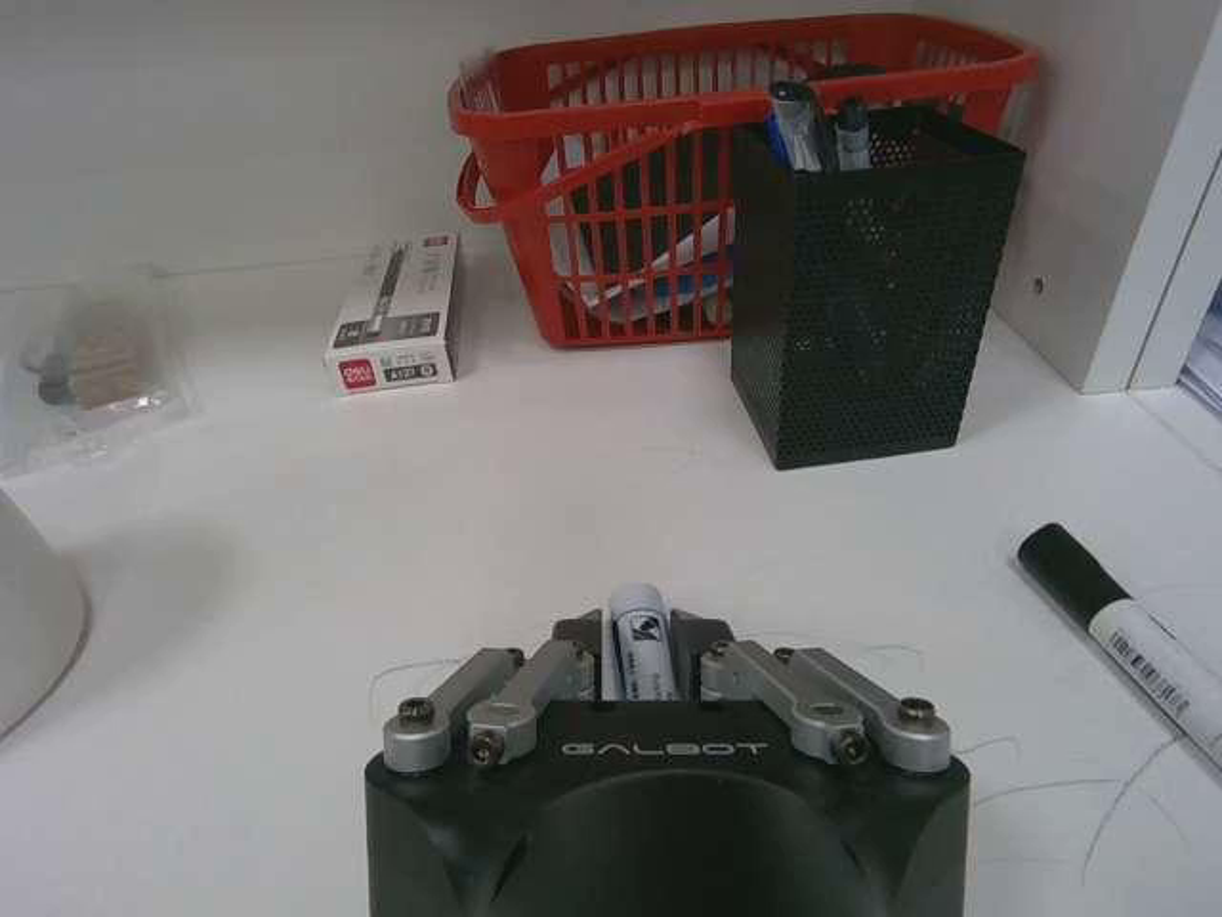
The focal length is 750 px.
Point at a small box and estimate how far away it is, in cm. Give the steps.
Pixel: (396, 325)
Opposite edges: (340, 313), (455, 313)
Span in the image = 455 - 340 = 115 px
True span ≈ 6.1 cm
Distance from the camera = focal length * true span / span in the image = 750 * 6.1 / 115 = 39.8 cm
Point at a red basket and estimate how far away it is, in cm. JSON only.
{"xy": [600, 134], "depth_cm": 29.9}
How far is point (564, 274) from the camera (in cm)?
34.2
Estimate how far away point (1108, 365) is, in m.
0.299
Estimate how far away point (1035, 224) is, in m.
0.329
